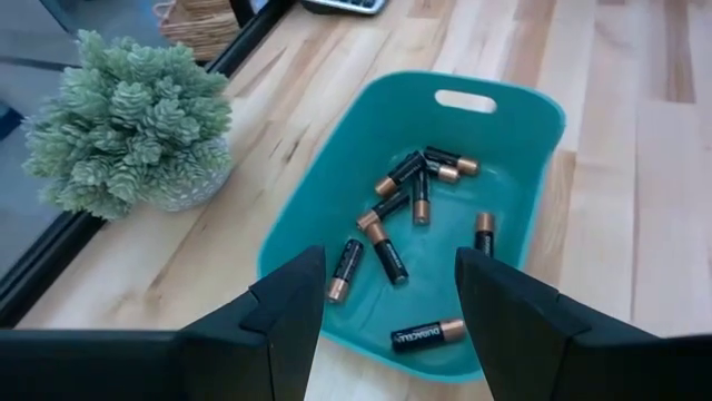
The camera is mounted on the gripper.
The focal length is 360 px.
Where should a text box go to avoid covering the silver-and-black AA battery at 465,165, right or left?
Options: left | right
left
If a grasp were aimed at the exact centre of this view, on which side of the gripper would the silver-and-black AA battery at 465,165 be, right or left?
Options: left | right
right
